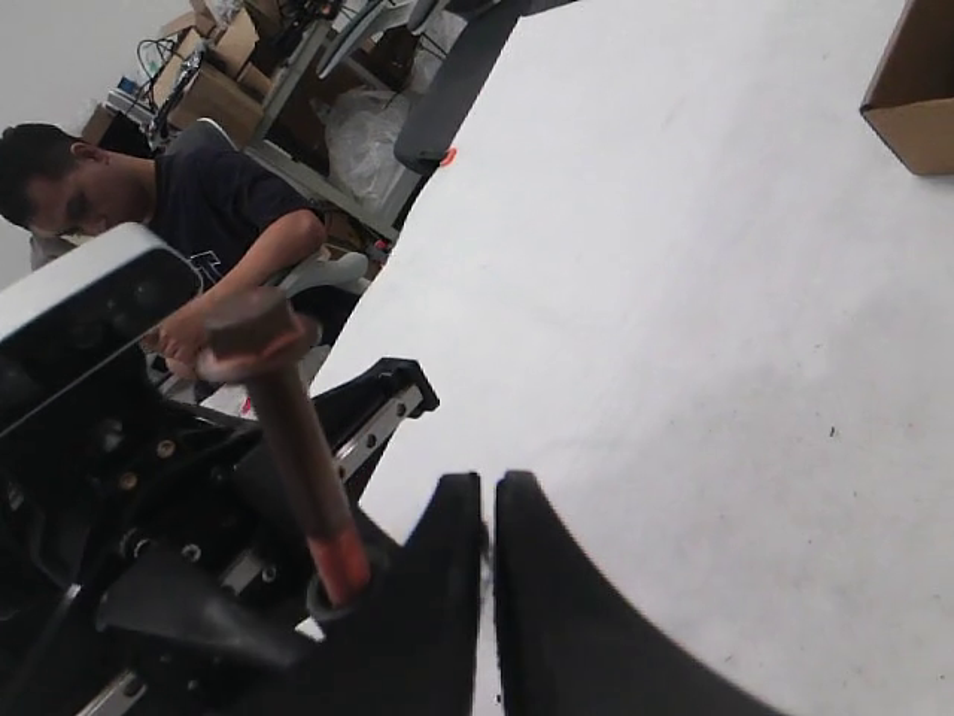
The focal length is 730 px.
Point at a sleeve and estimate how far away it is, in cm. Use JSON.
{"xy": [240, 185], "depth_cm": 141.3}
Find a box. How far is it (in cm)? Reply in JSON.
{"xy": [910, 103], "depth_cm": 30.4}
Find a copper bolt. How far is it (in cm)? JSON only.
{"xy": [260, 342], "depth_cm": 11.7}
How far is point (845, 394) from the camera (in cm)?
30.2
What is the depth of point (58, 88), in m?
3.331
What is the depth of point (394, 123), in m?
2.520
